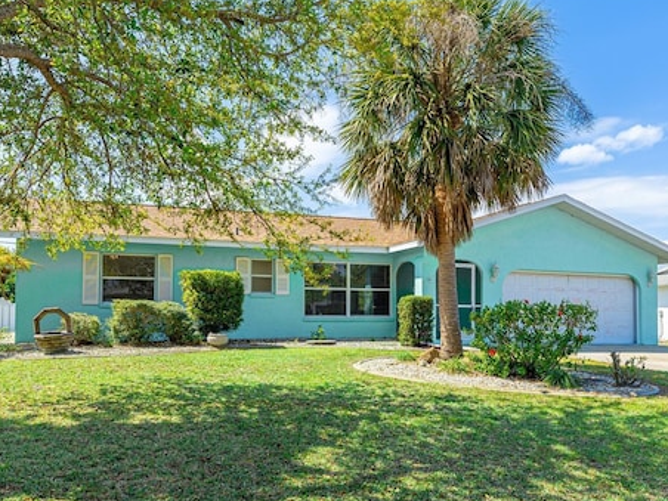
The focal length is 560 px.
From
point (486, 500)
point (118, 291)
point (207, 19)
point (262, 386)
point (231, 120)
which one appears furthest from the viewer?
point (118, 291)

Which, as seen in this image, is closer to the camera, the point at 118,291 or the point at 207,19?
the point at 207,19

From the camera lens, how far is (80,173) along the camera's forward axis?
8463 mm

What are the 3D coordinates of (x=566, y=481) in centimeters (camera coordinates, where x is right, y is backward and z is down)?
(193, -468, 191)

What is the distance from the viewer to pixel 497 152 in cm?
1101

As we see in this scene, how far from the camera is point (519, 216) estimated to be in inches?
701

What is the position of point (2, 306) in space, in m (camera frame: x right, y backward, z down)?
(-14.36, -23.86, 2.43)

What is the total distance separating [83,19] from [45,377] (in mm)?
6074

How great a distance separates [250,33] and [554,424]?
19.7 feet

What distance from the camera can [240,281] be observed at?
15.5 meters

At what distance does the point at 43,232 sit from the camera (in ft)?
30.9

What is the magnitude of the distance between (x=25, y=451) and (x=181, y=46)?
198 inches

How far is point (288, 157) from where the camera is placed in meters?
7.66

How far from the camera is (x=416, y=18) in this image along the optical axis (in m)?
9.81

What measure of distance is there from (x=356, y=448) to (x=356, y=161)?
757 centimetres

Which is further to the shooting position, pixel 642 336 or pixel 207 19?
pixel 642 336

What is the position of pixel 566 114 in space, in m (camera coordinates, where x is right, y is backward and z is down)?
(4.67, -11.29, -2.73)

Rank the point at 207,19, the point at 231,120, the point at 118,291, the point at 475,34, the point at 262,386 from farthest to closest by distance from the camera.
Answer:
1. the point at 118,291
2. the point at 475,34
3. the point at 262,386
4. the point at 231,120
5. the point at 207,19

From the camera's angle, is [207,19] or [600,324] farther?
[600,324]

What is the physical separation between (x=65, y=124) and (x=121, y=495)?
5373 mm

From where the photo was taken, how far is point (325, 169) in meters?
7.77

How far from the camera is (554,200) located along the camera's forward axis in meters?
17.8

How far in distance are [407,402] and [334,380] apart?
6.46 ft
